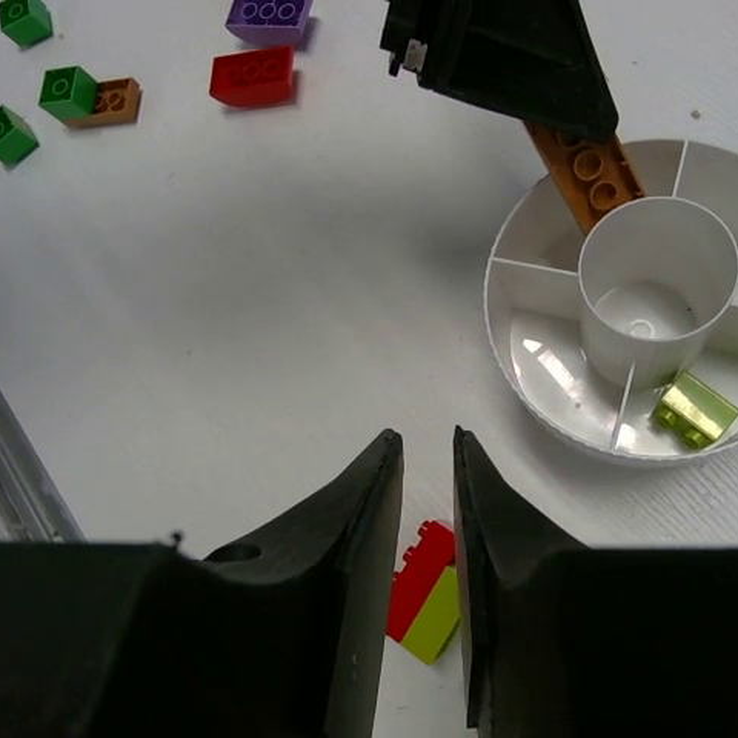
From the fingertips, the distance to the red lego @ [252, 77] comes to 392 millimeters.
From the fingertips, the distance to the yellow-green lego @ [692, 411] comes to 176 millimeters.
